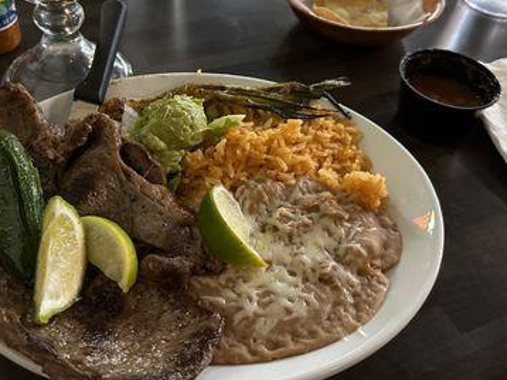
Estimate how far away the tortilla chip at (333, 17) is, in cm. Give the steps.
Edges: (312, 8), (348, 21)
Actual span ≈ 3.4 cm
Span in the image = √((348 - 312)² + (21 - 8)²) = 38 px
Focal length ≈ 540 px
Depth = focal length × actual span / span in the image = 540 × 3.4 / 38 = 48.3 cm
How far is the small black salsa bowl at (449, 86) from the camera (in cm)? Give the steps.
Edges: (399, 91), (501, 91)
Actual span ≈ 7.7 cm
Span in the image = 501 - 399 = 102 px
Depth = focal length × actual span / span in the image = 540 × 7.7 / 102 = 40.8 cm
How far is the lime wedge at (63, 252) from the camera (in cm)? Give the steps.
Edges: (59, 196), (41, 324)
Actual span ≈ 6.4 cm
Span in the image = √((59 - 41)² + (324 - 196)²) = 129 px
Depth = focal length × actual span / span in the image = 540 × 6.4 / 129 = 26.8 cm
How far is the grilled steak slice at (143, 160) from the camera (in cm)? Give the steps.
Edges: (122, 142), (166, 184)
Actual span ≈ 3.7 cm
Span in the image = √((166 - 122)² + (184 - 142)²) = 61 px
Depth = focal length × actual span / span in the image = 540 × 3.7 / 61 = 32.8 cm
